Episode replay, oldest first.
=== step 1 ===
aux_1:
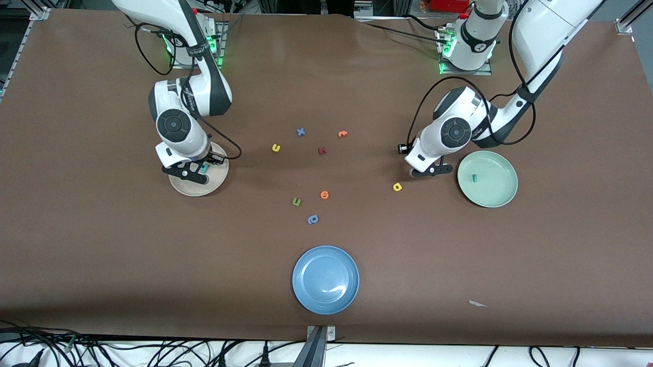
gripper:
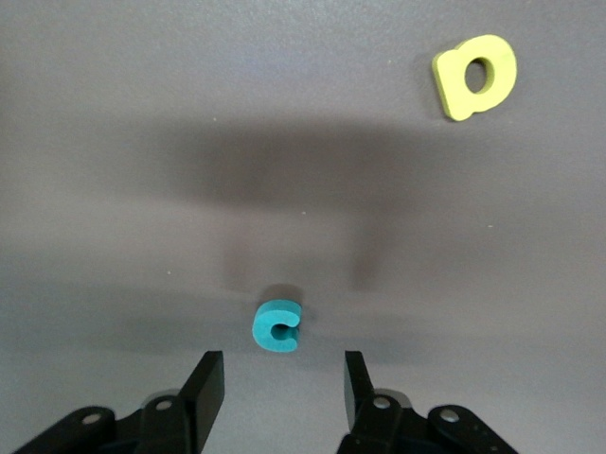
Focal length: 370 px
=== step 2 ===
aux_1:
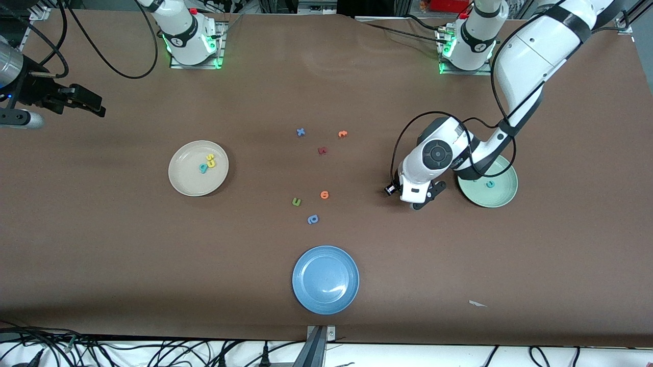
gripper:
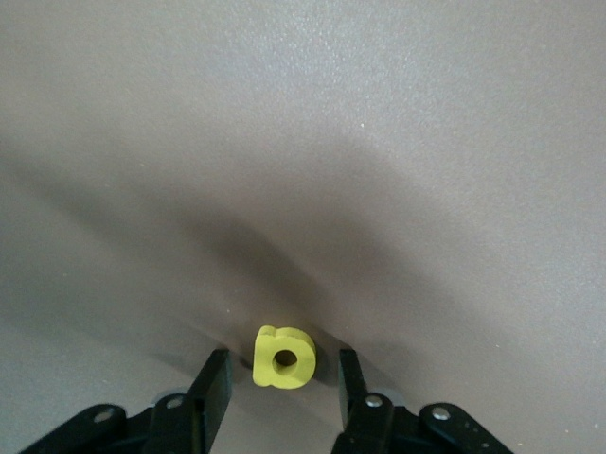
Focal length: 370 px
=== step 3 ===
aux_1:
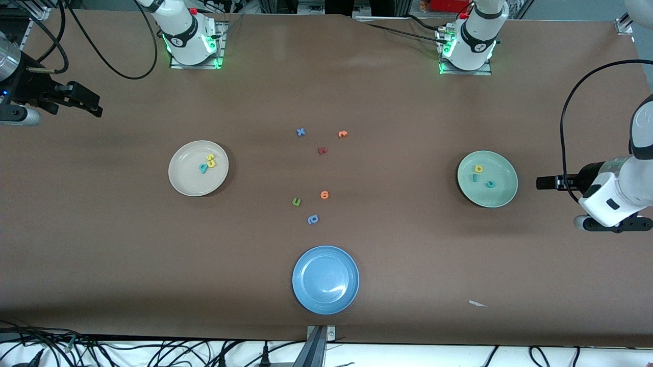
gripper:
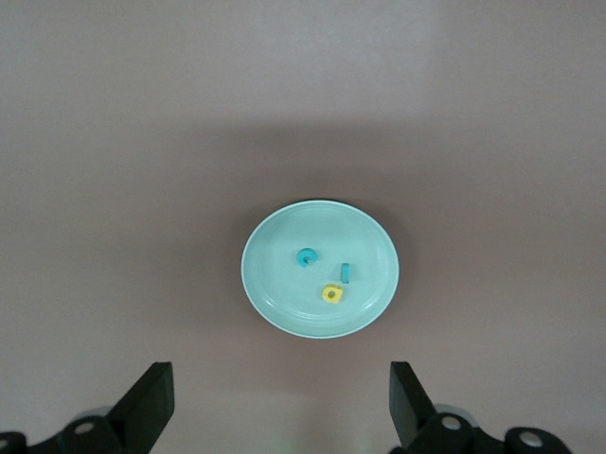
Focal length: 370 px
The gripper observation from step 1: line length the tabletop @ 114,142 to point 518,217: 16.4cm
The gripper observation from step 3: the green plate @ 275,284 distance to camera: 49.3cm
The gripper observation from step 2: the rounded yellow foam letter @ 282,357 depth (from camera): 15.4cm
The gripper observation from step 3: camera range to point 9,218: 48.0cm
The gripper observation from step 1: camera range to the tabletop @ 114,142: 13.9cm
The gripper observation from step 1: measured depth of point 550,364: 18.3cm
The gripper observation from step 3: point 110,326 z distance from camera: 54.2cm
